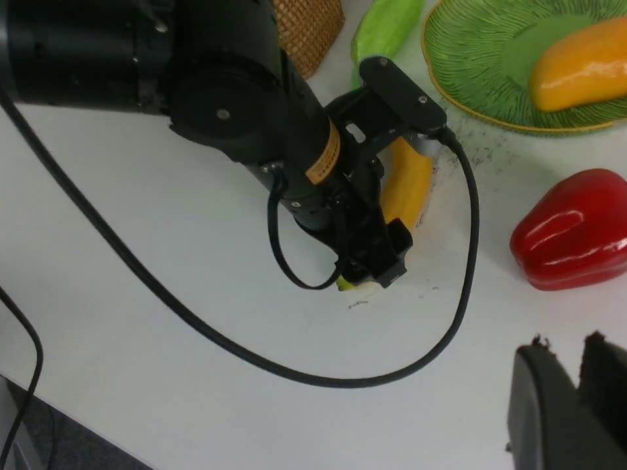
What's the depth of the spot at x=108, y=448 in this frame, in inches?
19.6 in
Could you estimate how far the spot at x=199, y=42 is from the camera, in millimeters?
254 mm
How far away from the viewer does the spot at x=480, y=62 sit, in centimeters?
58.4 cm
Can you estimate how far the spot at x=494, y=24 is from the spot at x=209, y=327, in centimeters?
41.1 cm
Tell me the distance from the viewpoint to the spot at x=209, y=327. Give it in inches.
18.8 in
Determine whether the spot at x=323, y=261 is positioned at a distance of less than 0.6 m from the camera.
yep
